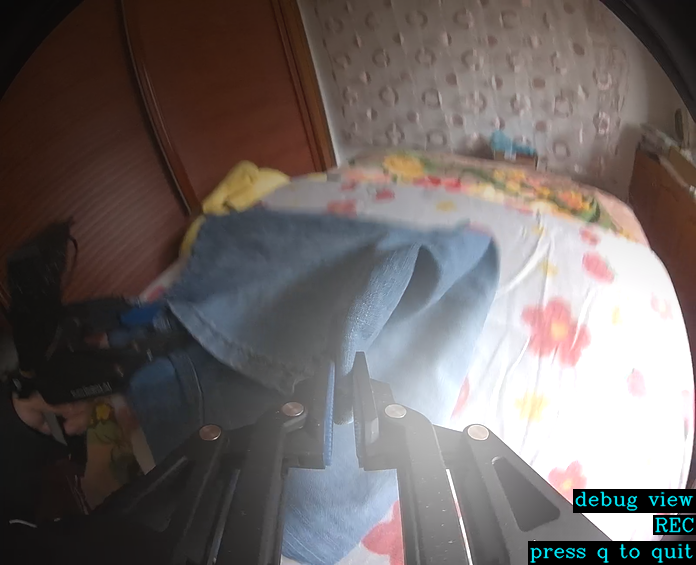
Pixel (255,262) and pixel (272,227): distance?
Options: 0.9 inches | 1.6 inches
1.6 inches
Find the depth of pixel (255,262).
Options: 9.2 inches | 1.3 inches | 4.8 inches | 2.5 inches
9.2 inches
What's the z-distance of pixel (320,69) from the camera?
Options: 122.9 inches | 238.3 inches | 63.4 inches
63.4 inches
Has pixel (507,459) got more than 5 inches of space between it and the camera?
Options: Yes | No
No
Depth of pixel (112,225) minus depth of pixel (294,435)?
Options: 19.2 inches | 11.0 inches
19.2 inches
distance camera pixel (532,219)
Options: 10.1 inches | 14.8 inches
10.1 inches
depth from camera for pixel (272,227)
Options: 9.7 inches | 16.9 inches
9.7 inches
